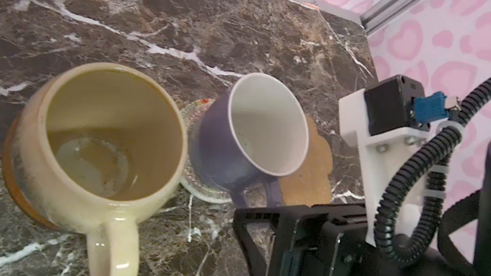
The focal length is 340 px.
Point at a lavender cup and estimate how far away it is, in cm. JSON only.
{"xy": [257, 142], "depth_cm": 34.3}
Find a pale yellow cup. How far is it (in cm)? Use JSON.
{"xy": [96, 150], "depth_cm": 27.6}
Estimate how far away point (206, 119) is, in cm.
29.5
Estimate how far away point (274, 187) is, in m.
0.291
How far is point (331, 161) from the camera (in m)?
0.465
